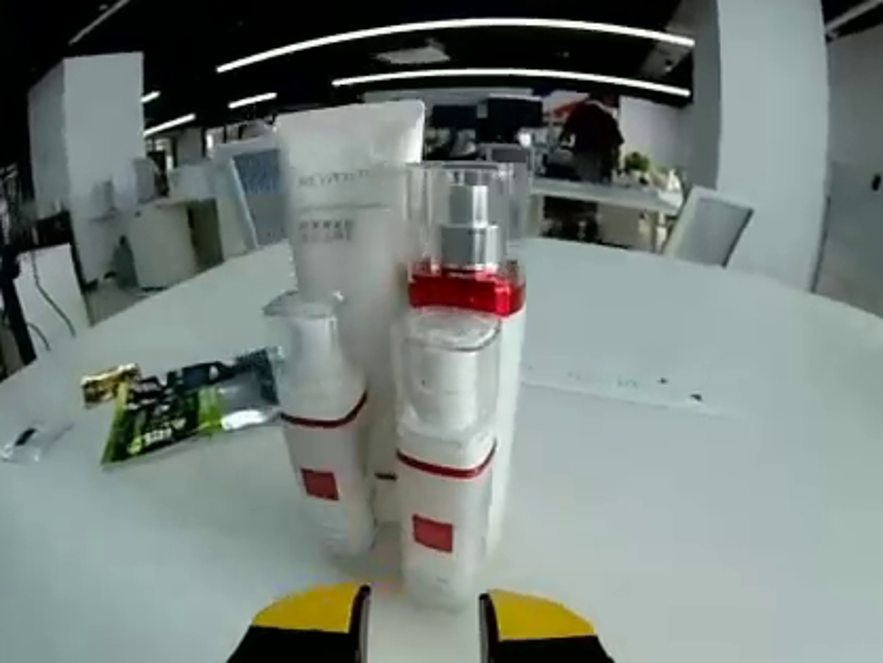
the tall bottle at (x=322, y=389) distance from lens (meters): 0.15
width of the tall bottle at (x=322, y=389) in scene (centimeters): 3
